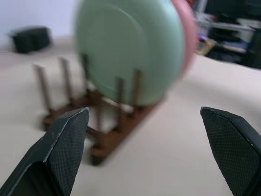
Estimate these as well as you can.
Query: I'm trying to figure out if pixel [99, 90] or pixel [48, 32] is closer to the camera. Which?
Result: pixel [99, 90]
Query: From the camera's viewpoint, is pixel [115, 61] closer in than pixel [105, 105]? Reply YES or NO.
Result: YES
Query: From this vantage point, how far off is pixel [99, 11]?
Result: 20.7 cm
Query: How far away does pixel [124, 16] sit from the point where this was shot?
Result: 19.0 cm
Query: Can you estimate how far pixel [98, 147] is from pixel [105, 105]?
Result: 12.2 cm
Query: What is the direct line distance between pixel [124, 16] and pixel [48, 32]?
Result: 46.8 cm
